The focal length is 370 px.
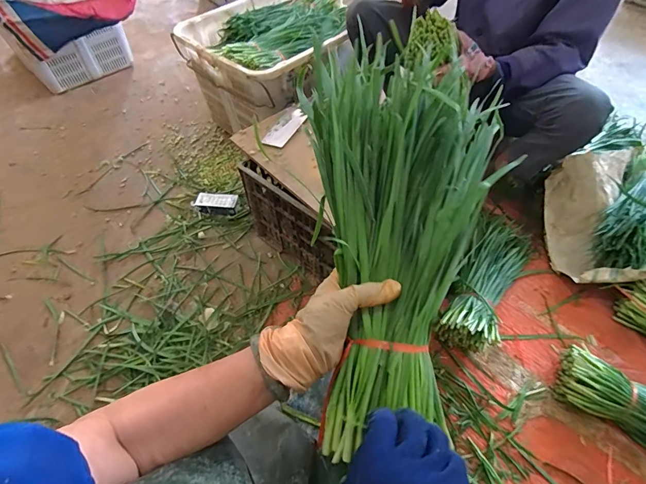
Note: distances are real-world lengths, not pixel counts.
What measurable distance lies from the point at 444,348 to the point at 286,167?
603 millimetres

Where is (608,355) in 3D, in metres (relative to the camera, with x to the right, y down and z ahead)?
(0.691, 0.274, 0.890)

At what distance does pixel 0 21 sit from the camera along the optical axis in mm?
1393

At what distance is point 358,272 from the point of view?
36.4 centimetres

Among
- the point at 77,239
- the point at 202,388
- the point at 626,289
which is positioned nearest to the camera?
the point at 202,388

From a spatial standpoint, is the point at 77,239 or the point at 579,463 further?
the point at 77,239

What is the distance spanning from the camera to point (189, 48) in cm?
117.9

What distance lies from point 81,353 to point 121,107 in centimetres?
112.0

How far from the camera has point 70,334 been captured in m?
0.96

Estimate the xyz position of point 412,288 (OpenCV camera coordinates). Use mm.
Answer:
(84, 44, 345)

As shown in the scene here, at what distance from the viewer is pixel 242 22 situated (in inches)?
52.18

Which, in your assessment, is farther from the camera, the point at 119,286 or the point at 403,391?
the point at 119,286

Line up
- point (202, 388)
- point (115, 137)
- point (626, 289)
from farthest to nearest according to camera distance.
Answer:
point (115, 137)
point (626, 289)
point (202, 388)

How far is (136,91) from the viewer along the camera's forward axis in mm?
1668

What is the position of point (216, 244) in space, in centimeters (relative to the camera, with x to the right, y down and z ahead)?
(-32.7, 0.7, 113.1)

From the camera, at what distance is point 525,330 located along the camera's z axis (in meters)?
0.93

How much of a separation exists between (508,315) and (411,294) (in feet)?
2.45

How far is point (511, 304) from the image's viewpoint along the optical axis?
98.3cm

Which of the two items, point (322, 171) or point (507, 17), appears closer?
point (322, 171)

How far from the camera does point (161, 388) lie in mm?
336

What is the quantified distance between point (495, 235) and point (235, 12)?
3.893ft

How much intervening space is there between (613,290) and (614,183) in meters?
0.30

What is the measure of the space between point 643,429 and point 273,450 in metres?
0.81
